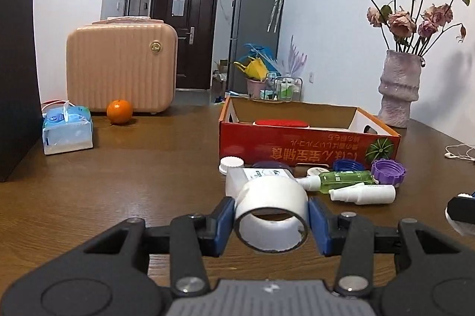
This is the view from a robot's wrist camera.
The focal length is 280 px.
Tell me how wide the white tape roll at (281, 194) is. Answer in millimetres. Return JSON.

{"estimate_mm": 36}

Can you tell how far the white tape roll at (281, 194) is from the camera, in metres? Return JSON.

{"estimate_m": 0.139}

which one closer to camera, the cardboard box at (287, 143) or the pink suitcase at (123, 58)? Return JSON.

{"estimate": "cardboard box"}

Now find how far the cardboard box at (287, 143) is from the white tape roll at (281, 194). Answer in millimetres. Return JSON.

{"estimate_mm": 334}

